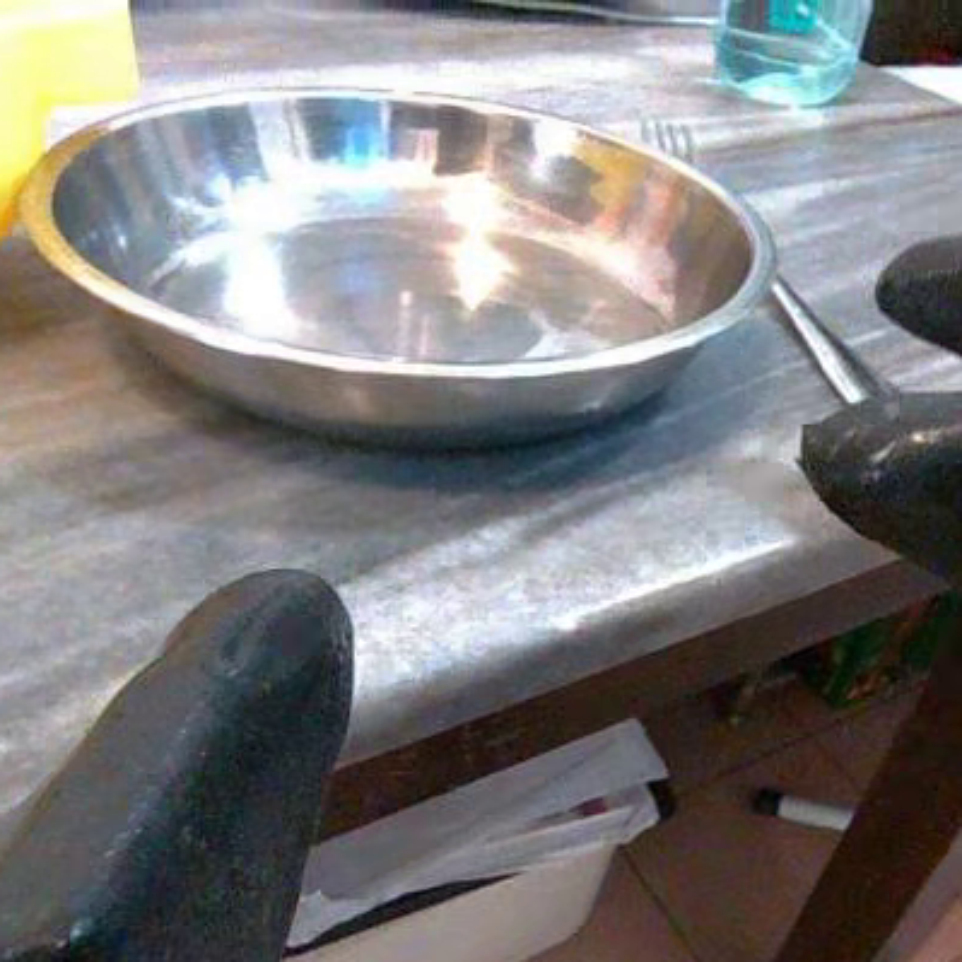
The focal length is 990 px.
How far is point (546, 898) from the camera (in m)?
0.782
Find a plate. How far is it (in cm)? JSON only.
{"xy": [396, 254], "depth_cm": 25.9}
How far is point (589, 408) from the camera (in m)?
0.197
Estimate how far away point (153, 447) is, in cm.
19.3
